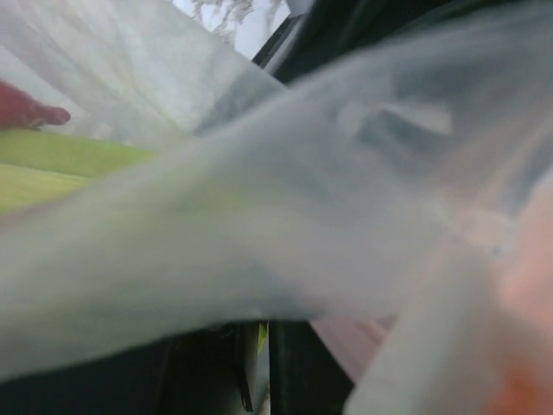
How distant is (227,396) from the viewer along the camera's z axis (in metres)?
0.063

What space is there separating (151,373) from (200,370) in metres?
0.018

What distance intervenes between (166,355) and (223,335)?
15mm

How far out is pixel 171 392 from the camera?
35 millimetres

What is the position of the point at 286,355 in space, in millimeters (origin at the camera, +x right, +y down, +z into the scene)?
(1, 13, 31)

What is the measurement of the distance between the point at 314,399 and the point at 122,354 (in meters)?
0.018

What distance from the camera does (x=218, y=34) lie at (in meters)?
0.459

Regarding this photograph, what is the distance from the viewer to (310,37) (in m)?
0.166

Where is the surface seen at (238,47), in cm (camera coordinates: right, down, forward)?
(-6.0, -24.3, 49.7)

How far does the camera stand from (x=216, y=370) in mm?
53

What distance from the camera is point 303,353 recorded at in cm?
3.1

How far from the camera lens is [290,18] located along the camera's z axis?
2.045ft

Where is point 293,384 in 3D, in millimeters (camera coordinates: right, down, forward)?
(1, 16, 31)

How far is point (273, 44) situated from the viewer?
22.75 inches

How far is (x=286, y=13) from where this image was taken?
60.9cm
